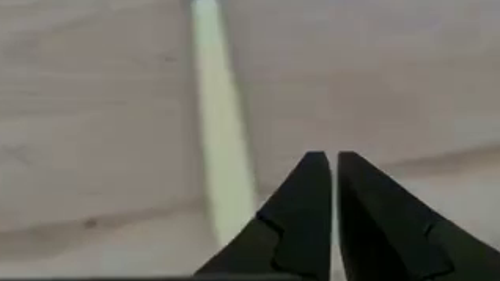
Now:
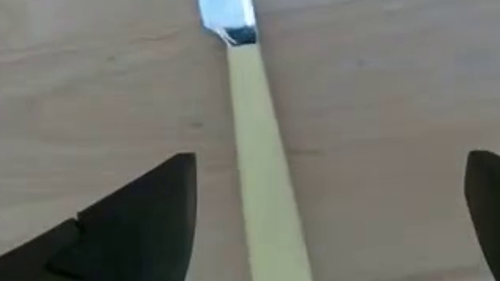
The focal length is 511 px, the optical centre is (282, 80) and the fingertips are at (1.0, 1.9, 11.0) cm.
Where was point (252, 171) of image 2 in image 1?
[211, 92]
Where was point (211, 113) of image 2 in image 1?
[180, 50]
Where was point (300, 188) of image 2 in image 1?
[245, 106]
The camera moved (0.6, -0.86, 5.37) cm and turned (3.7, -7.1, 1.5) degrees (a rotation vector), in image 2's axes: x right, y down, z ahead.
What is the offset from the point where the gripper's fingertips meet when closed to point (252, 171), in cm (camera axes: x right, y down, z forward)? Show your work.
In image 1: (211, 92)
Lens distortion: small
Corrected for the turn = (211, 92) rotated by (-3.7, 7.1, -1.5) degrees = (275, 126)
Parallax in y = 126 - 171 = -45 px
Pixels from centre = 126 - 80 = 46 px
Depth = (focal length × move down - pixels from centre × move ahead) / parallax = (511 × (-0.86) - 46 × 5.37) / (-45) = (-439.46 - 247.02) / (-45) = -686.48 / (-45) = 15.3 cm
Right of the camera = (x - centre x) × depth / focal length = (252 - 282) × 15.3 / 511 = -0.9 cm
Down from the camera = (y - centre y) × depth / focal length = (171 - 80) × 15.3 / 511 = 2.7 cm
From the fingertips = (right, down, depth) - fingertips = (-0.9, 2.7, 15.3) - (1.0, 1.9, 11.0) = (-1.9, 0.8, 4.3) cm
Between the fingers? no
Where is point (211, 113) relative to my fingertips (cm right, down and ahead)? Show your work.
In image 1: (180, 50)
Lens distortion: small
Corrected for the turn = (180, 50) rotated by (-3.7, 7.1, -1.5) degrees = (244, 85)
Parallax in x = 244 - 211 = 33 px
Pixels from centre = 244 - 282 = -38 px
Depth = (focal length × move right - pixels from centre × move ahead) / parallax = (511 × 0.6 - (-38) × 5.37) / 33 = (306.6 - (-204.06)) / 33 = 510.66 / 33 = 15.5 cm
Right of the camera = (x - centre x) × depth / focal length = (211 - 282) × 15.5 / 511 = -2.2 cm
Down from the camera = (y - centre y) × depth / focal length = (113 - 80) × 15.5 / 511 = 1.0 cm
From the fingertips = (right, down, depth) - fingertips = (-2.2, 1.0, 15.5) - (1.0, 1.9, 11.0) = (-3.2, -0.9, 4.5) cm
Between the fingers? no
